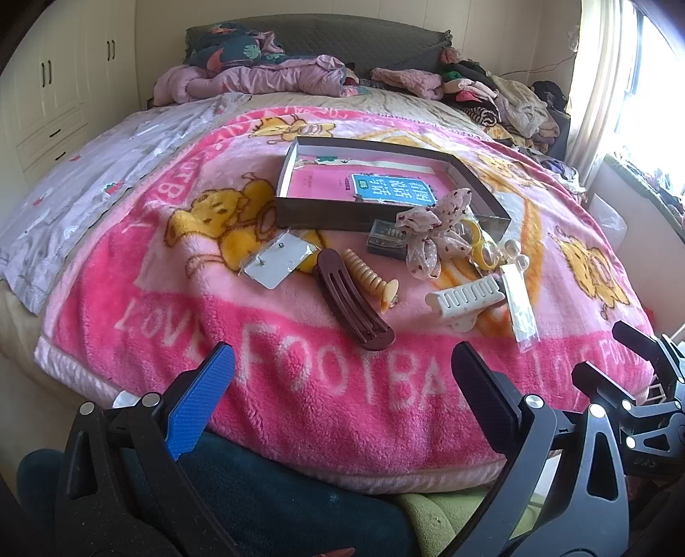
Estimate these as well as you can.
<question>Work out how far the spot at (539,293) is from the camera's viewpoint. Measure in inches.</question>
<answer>Roughly 10 in.</answer>
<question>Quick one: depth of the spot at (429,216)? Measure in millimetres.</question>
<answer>It's 227 mm away.</answer>
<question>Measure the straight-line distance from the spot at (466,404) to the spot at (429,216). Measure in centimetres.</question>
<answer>It comes to 17 cm.</answer>
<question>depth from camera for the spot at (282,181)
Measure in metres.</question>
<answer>Roughly 0.30 m.</answer>
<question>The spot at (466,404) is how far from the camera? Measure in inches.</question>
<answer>It's roughly 7 in from the lens.</answer>
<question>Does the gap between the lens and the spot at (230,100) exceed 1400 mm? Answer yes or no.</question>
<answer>no</answer>
